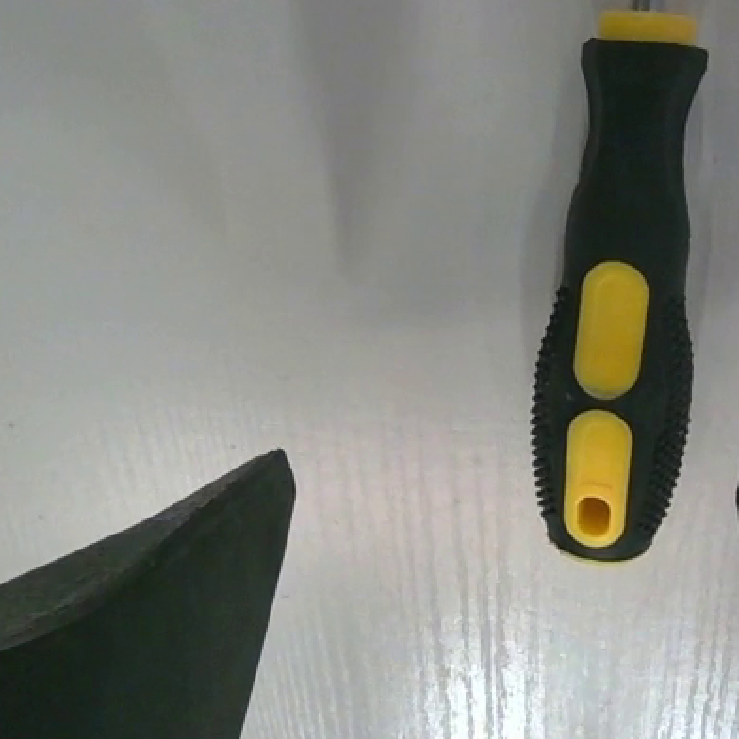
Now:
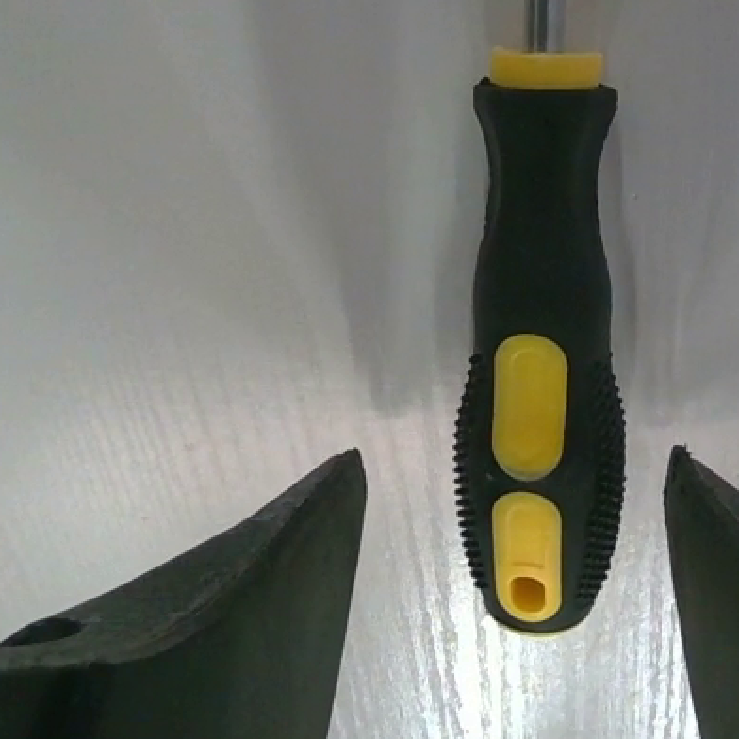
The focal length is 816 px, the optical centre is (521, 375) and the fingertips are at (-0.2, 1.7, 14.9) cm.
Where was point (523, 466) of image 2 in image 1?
[601, 385]
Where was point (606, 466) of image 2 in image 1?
[677, 393]
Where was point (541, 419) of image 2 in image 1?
[622, 341]
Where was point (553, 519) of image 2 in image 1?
[625, 438]
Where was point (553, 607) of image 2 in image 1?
[616, 532]
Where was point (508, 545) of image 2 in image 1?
[580, 464]
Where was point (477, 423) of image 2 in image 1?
[560, 348]
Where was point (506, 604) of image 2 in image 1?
[571, 527]
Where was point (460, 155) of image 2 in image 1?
[559, 117]
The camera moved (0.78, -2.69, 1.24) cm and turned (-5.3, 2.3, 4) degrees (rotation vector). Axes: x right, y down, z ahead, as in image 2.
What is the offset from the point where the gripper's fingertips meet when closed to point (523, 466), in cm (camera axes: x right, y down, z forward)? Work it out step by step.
In image 1: (601, 385)
Lens distortion: small
With the camera's turn undone = (601, 385) rotated by (5.3, -2.3, -4) degrees = (566, 305)
Shift in y = 305 - 466 = -161 px
Pixels from centre = 305 - 375 = -70 px
Depth = (focal length * move down - pixels from centre * move ahead) / shift = (816 * (-2.69) - (-70) * 1.24) / (-161) = (-2195.04 - (-86.8)) / (-161) = -2108.24 / (-161) = 13.1 cm
Right of the camera = (x - centre x) * depth / focal length = (523 - 521) * 13.1 / 816 = 0.0 cm
Down from the camera = (y - centre y) * depth / focal length = (466 - 375) * 13.1 / 816 = 1.5 cm
Offset = (right, down, depth) - fingertips = (0.0, 1.5, 13.1) - (-0.2, 1.7, 14.9) = (0.2, -0.2, -1.8) cm
Between the fingers? maybe
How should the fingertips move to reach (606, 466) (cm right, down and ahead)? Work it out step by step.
In image 1: (677, 393)
Lens distortion: small
With the camera's turn undone = (677, 393) rotated by (5.3, -2.3, -4) degrees = (642, 308)
Shift in y = 308 - 466 = -158 px
Pixels from centre = 308 - 375 = -67 px
Depth = (focal length * move down - pixels from centre * move ahead) / shift = (816 * (-2.69) - (-67) * 1.24) / (-158) = (-2195.04 - (-83.08)) / (-158) = -2111.96 / (-158) = 13.4 cm
Right of the camera = (x - centre x) * depth / focal length = (606 - 521) * 13.4 / 816 = 1.4 cm
Down from the camera = (y - centre y) * depth / focal length = (466 - 375) * 13.4 / 816 = 1.5 cm
Offset = (right, down, depth) - fingertips = (1.4, 1.5, 13.4) - (-0.2, 1.7, 14.9) = (1.6, -0.2, -1.5) cm
Between the fingers? maybe
